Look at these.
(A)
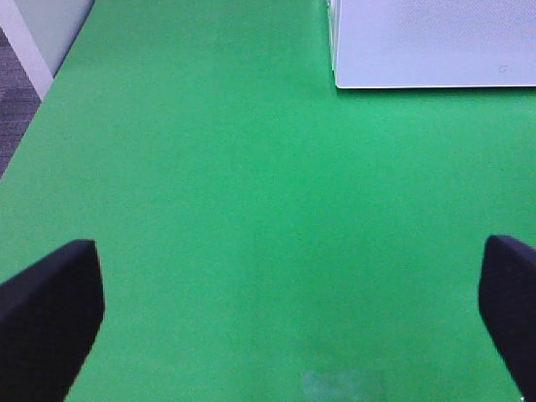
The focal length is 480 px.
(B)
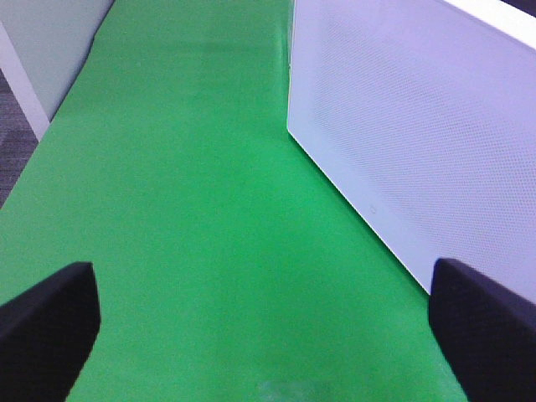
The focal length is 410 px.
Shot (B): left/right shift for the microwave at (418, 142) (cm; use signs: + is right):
12.0
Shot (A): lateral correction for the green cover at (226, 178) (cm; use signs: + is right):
-6.1
